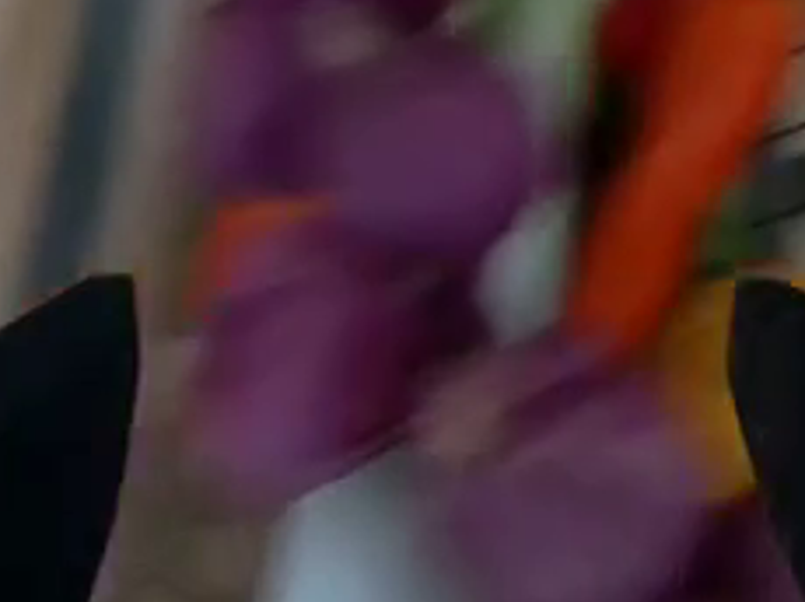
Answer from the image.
If the only one of the produce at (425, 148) and the carrot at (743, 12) left unmoved is the one nearest the lens, is the produce left unmoved?
yes

Would nudging the camera rightward bring the carrot closer to the middle of the view?
yes

To move the produce onto the spot of the carrot by the shortest path, which way does it go in the image, left or right?
right

To crop the carrot out of the photo while keeping the produce, which edge should you trim from: bottom or top?
top

For a loop over y counting down from height-1 in top-left-origin pixel coordinates, which is reached first, the produce or the carrot?
the produce

Would an on-camera flash light the carrot more strongly than the produce?
no

